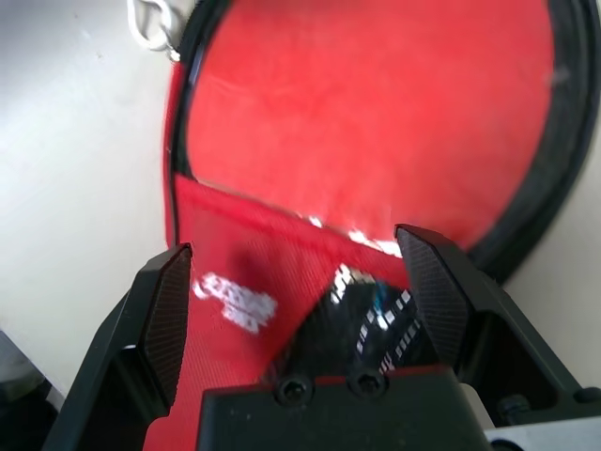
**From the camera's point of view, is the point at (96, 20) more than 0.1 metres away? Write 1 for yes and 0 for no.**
1

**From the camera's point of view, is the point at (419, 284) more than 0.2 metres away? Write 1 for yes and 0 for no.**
0

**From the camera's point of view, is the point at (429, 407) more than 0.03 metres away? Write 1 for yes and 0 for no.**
1

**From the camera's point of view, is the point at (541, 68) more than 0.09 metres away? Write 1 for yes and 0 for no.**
1

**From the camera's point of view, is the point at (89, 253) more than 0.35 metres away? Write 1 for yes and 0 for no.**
0

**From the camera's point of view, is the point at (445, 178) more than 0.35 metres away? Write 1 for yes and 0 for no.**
0

